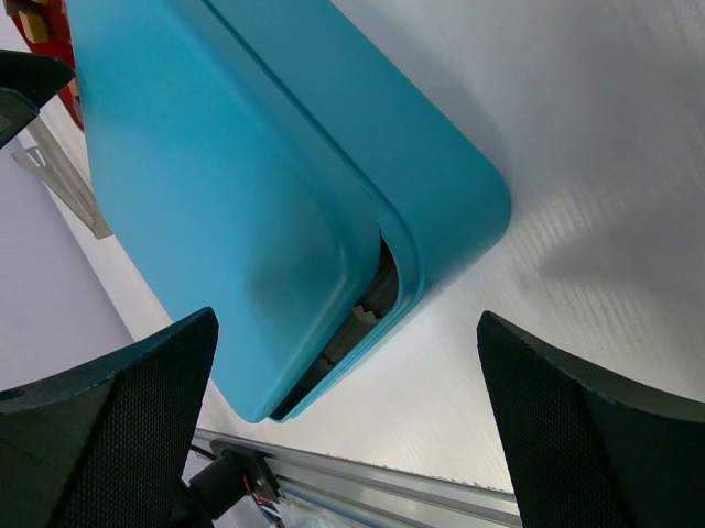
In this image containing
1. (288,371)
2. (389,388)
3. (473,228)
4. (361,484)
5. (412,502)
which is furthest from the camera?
(361,484)

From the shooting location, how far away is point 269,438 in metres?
0.466

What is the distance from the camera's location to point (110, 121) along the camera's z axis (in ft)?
0.647

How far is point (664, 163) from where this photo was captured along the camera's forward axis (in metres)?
0.113

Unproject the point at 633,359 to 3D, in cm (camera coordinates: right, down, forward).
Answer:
(9.2, 3.2, 14.1)

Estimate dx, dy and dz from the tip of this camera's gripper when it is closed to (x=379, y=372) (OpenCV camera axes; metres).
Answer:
(0.018, 0.046, 0.105)

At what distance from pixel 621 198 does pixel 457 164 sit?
4.8cm

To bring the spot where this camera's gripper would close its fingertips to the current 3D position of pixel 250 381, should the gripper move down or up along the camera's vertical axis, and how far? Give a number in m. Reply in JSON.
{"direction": "down", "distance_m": 0.038}

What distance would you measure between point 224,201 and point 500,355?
0.332ft

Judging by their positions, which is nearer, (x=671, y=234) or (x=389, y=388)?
(x=671, y=234)

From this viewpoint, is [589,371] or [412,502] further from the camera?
[412,502]

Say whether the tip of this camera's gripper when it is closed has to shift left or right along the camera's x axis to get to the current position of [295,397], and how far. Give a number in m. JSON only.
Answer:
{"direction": "left", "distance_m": 0.024}

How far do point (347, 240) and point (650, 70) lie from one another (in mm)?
87

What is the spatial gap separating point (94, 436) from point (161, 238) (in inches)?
5.91

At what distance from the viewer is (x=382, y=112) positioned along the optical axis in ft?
0.453

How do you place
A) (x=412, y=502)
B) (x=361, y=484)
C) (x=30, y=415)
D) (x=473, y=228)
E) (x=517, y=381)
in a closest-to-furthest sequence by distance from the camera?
(x=30, y=415)
(x=517, y=381)
(x=473, y=228)
(x=412, y=502)
(x=361, y=484)

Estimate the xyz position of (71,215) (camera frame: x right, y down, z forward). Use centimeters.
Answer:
(-48.9, -8.4, 73.8)

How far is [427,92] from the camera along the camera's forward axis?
6.05 inches

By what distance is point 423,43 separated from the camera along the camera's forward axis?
0.147 metres

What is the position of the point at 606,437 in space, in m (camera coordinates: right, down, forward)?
(0.042, 0.029, 0.072)

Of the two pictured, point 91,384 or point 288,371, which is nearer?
point 91,384

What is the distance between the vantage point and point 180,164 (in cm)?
16.2

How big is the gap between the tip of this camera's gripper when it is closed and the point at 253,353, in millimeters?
57

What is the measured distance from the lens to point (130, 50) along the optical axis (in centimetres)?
15.3

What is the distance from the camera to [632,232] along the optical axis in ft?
0.411

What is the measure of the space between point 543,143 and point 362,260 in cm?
7.0

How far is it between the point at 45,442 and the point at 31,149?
792mm
